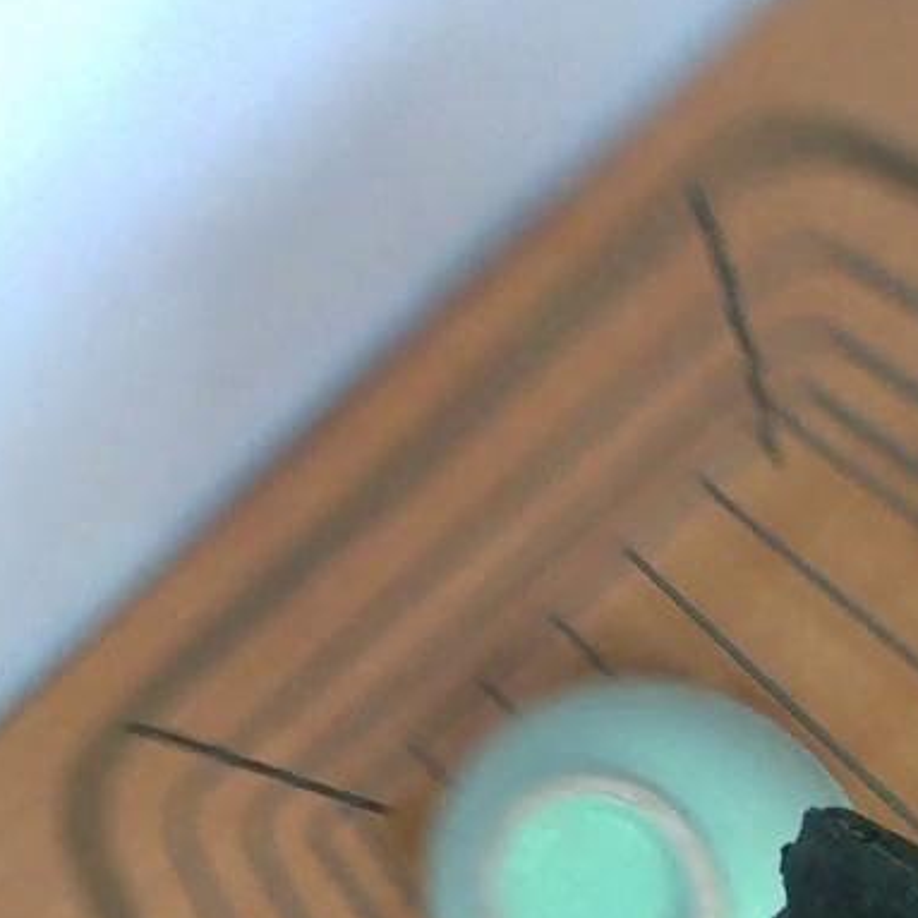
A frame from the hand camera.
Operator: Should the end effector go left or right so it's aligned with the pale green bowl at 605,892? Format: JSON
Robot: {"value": "right"}
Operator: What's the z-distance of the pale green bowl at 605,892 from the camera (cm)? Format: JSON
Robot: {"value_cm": 20.3}
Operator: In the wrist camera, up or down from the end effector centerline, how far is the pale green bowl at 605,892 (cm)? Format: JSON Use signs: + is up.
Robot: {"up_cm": -8.7}
